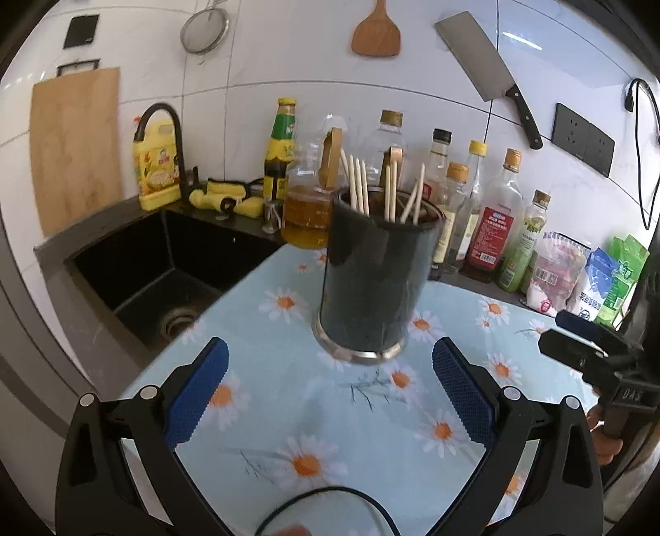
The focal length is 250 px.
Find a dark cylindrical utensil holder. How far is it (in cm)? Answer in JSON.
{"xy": [371, 280], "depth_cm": 21.4}
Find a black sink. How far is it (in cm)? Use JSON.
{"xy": [164, 271], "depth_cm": 62.9}
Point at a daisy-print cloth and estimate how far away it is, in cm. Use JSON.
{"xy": [288, 412], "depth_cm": 20.7}
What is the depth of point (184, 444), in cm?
15.7
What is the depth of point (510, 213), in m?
0.356
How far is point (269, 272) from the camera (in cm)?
38.9
